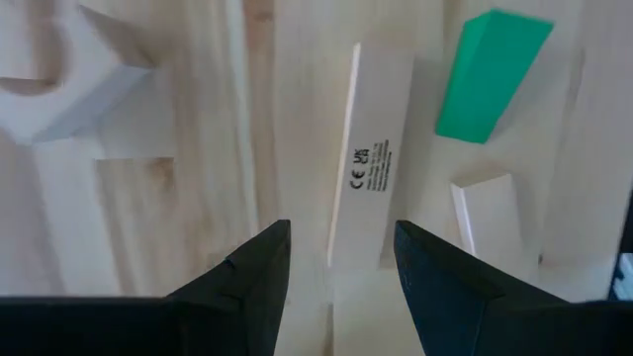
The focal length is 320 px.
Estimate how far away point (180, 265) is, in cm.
20.0
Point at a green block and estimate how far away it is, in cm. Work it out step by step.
Location: (491, 73)
Endpoints: (456, 56), (515, 90)
Span in pixels = √((515 - 456)² + (90 - 56)²) = 68 px
Physical span ≈ 3.5 cm
Distance = focal length × physical span / span in pixels = 320 × 3.5 / 68 = 16.5 cm
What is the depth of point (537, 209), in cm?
20.3
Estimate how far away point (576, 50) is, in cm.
17.8
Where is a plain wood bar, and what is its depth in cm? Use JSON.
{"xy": [368, 188], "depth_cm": 19.3}
